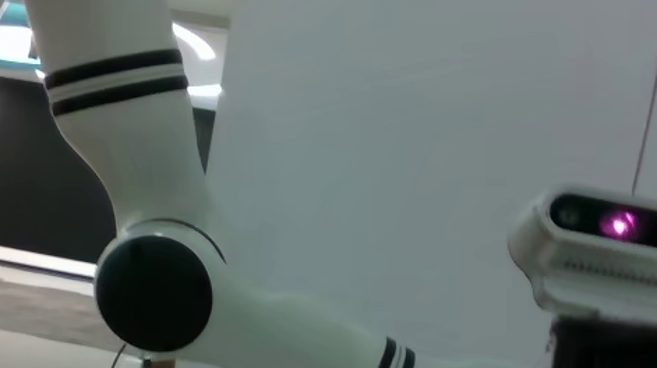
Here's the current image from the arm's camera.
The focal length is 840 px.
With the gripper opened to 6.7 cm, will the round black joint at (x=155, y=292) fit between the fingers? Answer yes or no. yes
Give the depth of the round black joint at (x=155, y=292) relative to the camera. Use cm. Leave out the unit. 38.3
